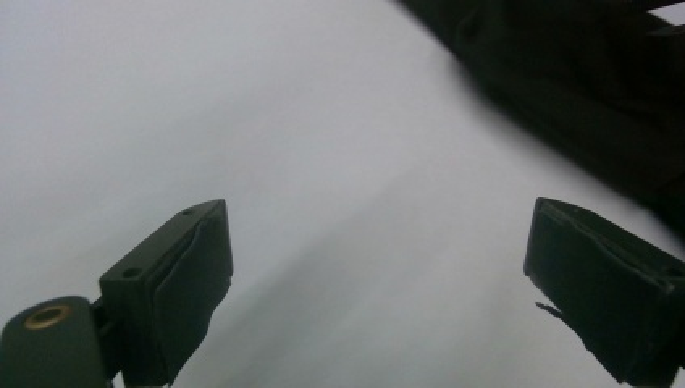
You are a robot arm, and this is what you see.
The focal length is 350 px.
(1) camera to pixel <490, 207> distance pls
I need it in inches. No need to be exact. Just the number.
Solution: 7
(2) Which is nearer in depth, pixel <600, 113> or pixel <488, 202>?
Solution: pixel <488, 202>
(3) So how far is pixel <488, 202> from pixel <600, 113>, in inches? No need to be exact. Just the number.
Solution: 5
